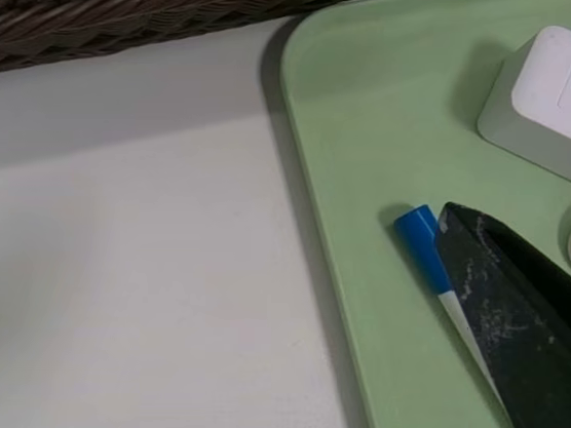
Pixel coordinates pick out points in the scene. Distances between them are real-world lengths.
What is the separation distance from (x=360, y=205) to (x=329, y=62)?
0.074 meters

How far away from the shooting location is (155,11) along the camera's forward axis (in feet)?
0.751

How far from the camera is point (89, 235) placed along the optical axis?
0.977 feet

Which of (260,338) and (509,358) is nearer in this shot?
(509,358)

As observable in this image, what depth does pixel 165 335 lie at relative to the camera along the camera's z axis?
0.959 ft

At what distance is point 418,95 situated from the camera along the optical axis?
0.344m

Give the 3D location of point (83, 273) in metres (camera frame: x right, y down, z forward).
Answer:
(-0.092, 0.027, 0.293)

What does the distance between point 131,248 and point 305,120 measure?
10.4 cm

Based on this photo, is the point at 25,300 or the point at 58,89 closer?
the point at 25,300

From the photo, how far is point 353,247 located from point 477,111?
3.66 inches

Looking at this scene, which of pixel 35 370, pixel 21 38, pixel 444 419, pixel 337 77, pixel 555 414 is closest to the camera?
pixel 555 414

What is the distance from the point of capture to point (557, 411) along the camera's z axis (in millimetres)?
97

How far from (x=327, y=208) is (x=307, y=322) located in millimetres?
54

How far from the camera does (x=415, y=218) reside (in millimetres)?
312

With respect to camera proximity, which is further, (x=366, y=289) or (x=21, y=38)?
(x=366, y=289)

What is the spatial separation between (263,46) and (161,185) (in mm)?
88

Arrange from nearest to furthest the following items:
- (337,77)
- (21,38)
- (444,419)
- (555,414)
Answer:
(555,414) < (21,38) < (444,419) < (337,77)

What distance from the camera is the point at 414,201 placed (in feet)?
1.078

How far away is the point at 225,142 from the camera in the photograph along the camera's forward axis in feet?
1.056

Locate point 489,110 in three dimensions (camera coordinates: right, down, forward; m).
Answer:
(0.091, -0.047, 0.335)

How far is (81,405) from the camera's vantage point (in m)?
0.277

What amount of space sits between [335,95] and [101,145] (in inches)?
4.56

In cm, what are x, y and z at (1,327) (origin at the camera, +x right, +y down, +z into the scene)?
(-12.7, 5.1, 27.9)
